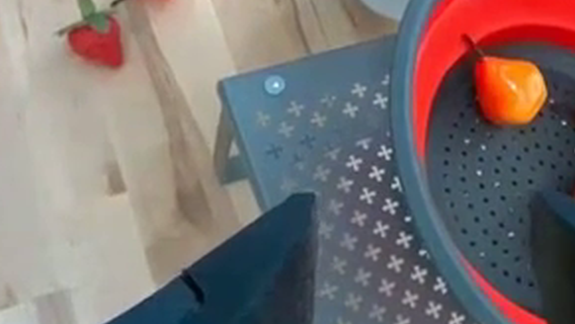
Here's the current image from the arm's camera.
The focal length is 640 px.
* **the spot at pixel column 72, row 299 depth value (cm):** 38.9
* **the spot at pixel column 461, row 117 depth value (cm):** 29.3
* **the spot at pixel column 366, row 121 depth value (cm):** 29.6
